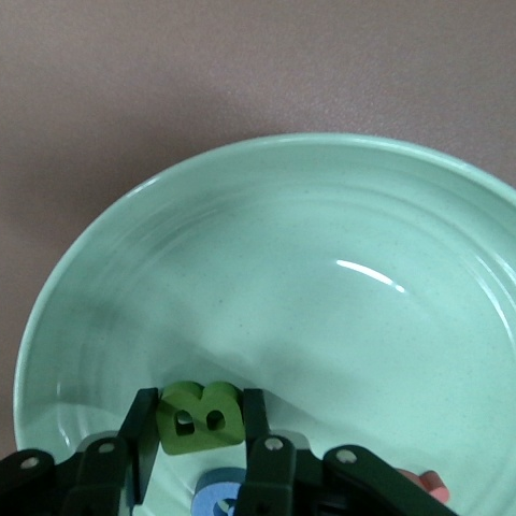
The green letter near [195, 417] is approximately 3.0 cm in width.
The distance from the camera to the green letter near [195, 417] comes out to 14.7 cm.
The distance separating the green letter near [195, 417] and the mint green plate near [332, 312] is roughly 6.1 cm.
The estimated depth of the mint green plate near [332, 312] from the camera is 14.8 cm.
